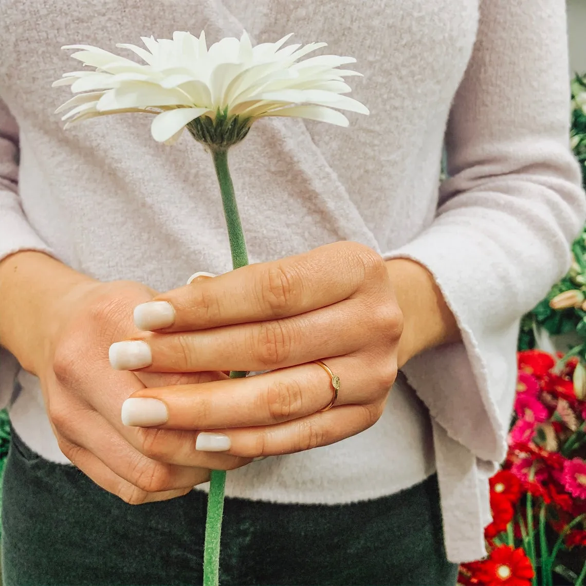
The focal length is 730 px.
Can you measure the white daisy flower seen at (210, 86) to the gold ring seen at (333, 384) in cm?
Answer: 13.2 cm
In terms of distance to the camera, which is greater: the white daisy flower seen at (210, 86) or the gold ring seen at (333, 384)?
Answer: the gold ring
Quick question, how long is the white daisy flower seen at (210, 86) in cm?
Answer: 9.8 cm
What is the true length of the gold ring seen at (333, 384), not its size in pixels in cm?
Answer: 2.0 cm
